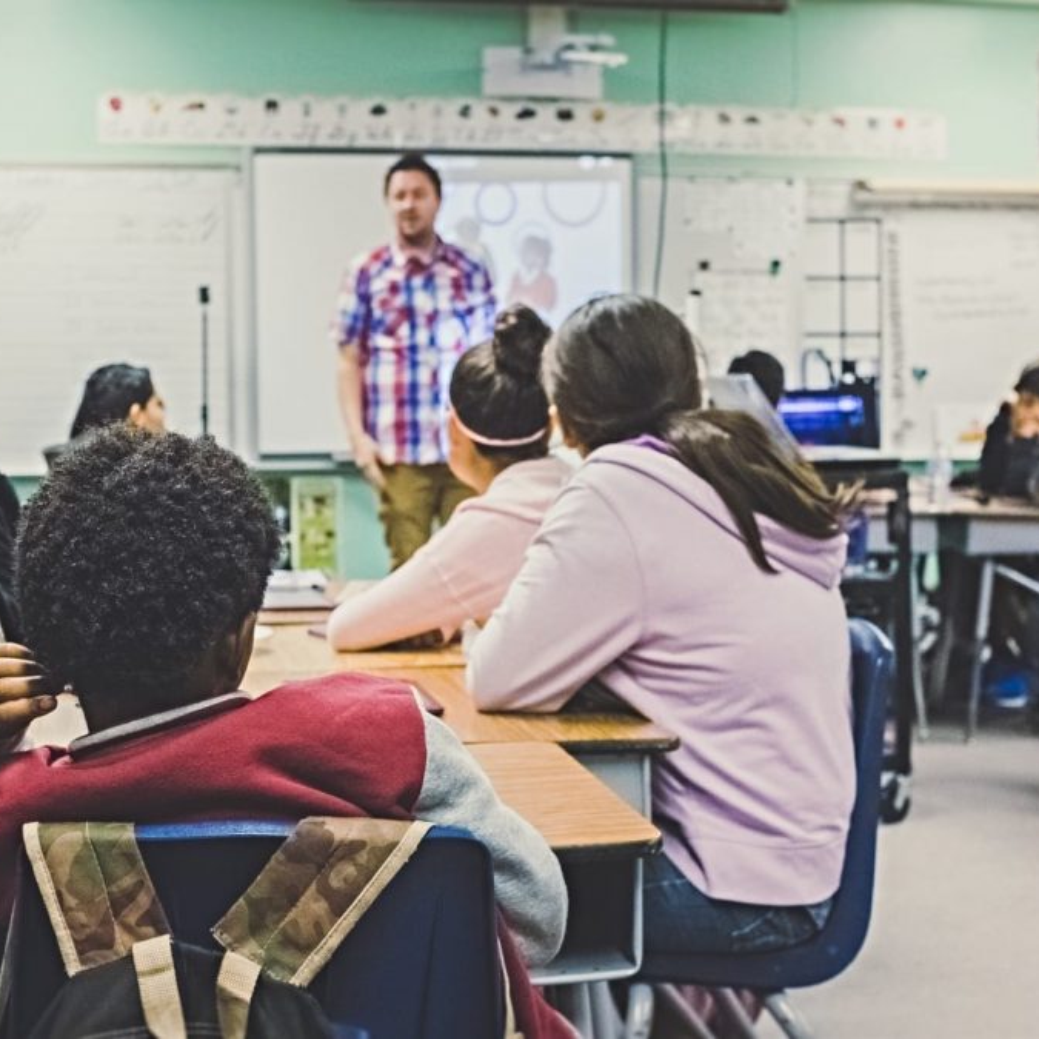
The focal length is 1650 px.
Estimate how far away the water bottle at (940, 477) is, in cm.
623.4
